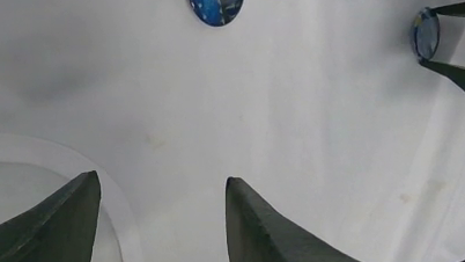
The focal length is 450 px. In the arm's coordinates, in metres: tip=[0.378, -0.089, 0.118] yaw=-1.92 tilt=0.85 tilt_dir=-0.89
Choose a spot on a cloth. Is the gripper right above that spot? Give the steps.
Cloth: at (48, 53)
Going straight down, the gripper lands at: (70, 133)
Gap right in the image ≈ -0.010 m
Gap up in the image ≈ 0.041 m
Image right, in the arm's axes = (cos(yaw), sin(yaw)) = (cos(-1.92), sin(-1.92)) = (-0.342, -0.940)
Image up, in the arm's axes = (-sin(yaw), cos(yaw)) = (0.940, -0.342)
Move = gap right × image right + gap up × image up = -0.010 × (-0.342, -0.940) + 0.041 × (0.940, -0.342) = (0.042, -0.005) m
Goal = tip + move = (0.378, -0.089) + (0.042, -0.005) = (0.420, -0.094) m
Distance to move = √(0.042² + (-0.005)²) = 0.042 m
Lined up (within 0.02 m)? 0.042 ≥ 0.02, so no
